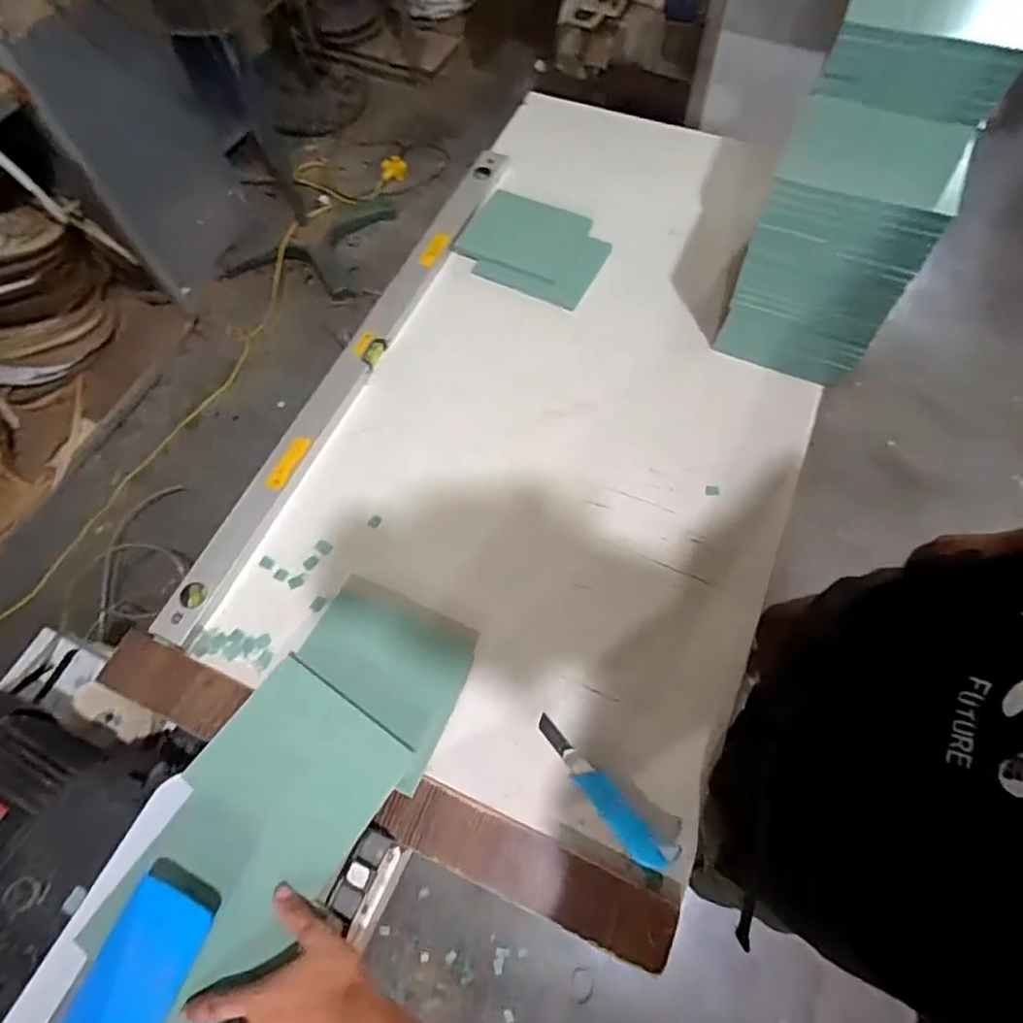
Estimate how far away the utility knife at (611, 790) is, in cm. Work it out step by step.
Opposite edges: (541, 734), (681, 845)
True size parallel to the image plane ~ 20.2 cm
Size in the image = sqrt((681 - 541)**2 + (845 - 734)**2) = 179 px
Focal length ~ 590 px
Depth = focal length * true size / size in the image = 590 * 20.2 / 179 = 66.6 cm
